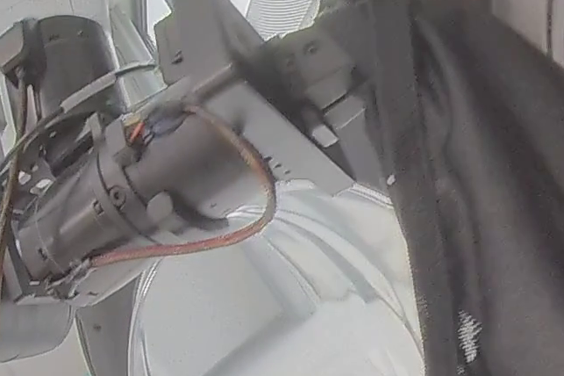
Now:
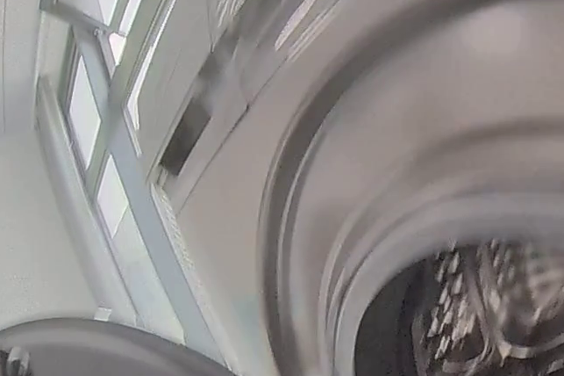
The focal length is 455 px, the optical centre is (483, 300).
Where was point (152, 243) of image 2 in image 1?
hidden
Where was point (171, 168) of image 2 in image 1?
out of view
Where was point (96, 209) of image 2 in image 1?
hidden
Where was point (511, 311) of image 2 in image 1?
out of view
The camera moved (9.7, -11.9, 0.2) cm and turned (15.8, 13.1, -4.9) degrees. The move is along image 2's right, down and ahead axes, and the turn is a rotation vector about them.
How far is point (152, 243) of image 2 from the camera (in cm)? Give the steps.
Same point in image 1: hidden, so can't triangulate
Depth by eye ≈ 223.6 cm
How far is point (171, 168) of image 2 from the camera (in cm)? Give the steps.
Same point in image 1: out of view, so can't triangulate
Depth by eye ≈ 30.8 cm
